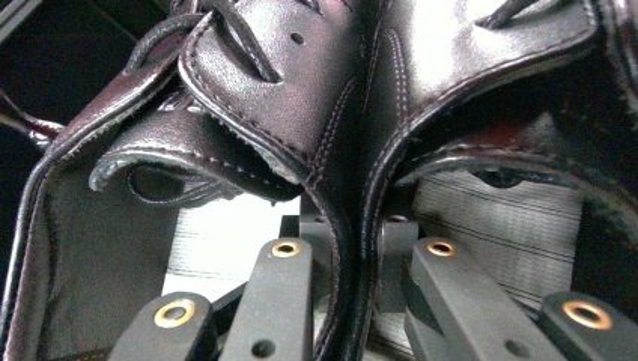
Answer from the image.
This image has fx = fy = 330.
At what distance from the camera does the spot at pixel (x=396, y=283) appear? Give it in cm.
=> 8.4 cm
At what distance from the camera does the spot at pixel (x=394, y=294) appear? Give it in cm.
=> 8.4 cm
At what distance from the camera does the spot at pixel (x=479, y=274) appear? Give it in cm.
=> 6.5 cm
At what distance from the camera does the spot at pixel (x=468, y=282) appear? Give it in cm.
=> 6.3 cm
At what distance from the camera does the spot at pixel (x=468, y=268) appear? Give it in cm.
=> 6.7 cm
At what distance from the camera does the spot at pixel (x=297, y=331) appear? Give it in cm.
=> 5.1 cm
